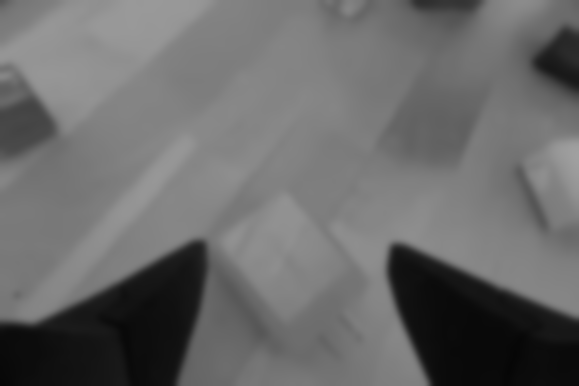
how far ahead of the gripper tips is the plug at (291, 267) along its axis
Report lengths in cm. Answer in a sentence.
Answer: The remaining forward travel before the fingers are even with the plug at (291, 267) is 2.4 cm.
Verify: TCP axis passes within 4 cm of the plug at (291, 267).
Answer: Yes
